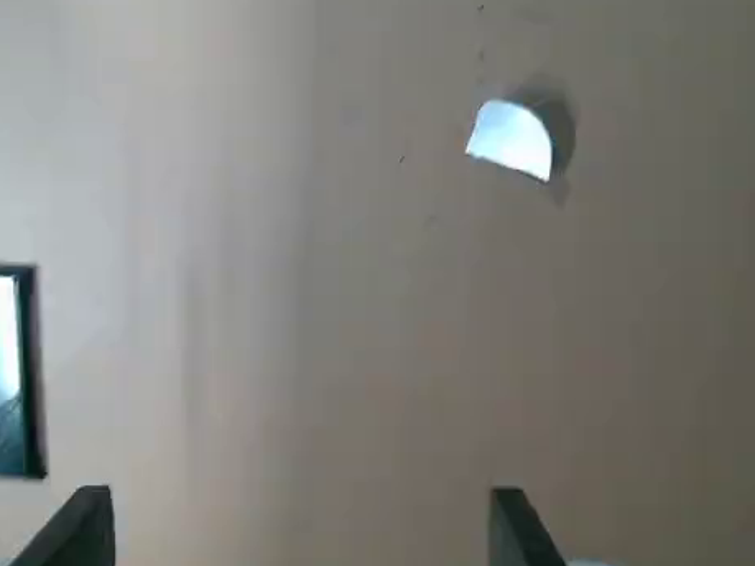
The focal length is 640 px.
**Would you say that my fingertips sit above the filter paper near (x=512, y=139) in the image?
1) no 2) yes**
1

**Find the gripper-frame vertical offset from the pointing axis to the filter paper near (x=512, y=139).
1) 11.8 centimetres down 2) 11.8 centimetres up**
2

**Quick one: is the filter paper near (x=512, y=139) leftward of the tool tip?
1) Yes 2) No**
2

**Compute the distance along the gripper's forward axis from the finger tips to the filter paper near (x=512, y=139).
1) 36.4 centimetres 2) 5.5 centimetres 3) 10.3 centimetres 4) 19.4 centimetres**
1

